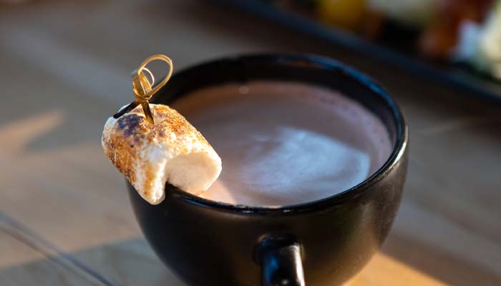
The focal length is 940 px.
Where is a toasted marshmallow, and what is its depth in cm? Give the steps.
Location: (160, 153)
Edges: (104, 129), (217, 176)
Size in pixels = √((217 − 104)² + (176 − 129)²) = 122 px
True size ≈ 4.2 cm
Distance from the camera = focal length × true size / size in pixels = 940 × 4.2 / 122 = 32.4 cm
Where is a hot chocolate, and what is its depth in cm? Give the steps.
Location: (285, 141)
Edges: (173, 106), (390, 151)
Size in pixels = √((390 − 173)² + (151 − 106)²) = 222 px
True size ≈ 9.4 cm
Distance from the camera = focal length × true size / size in pixels = 940 × 9.4 / 222 = 39.8 cm
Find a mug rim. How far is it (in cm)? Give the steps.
Location: (328, 199)
Edges: (169, 189), (401, 116)
Size in pixels = √((401 − 169)² + (189 − 116)²) = 243 px
True size ≈ 8.9 cm
Distance from the camera = focal length × true size / size in pixels = 940 × 8.9 / 243 = 34.4 cm
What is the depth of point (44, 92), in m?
0.532
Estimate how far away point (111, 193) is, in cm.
44.9
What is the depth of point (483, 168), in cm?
46.6
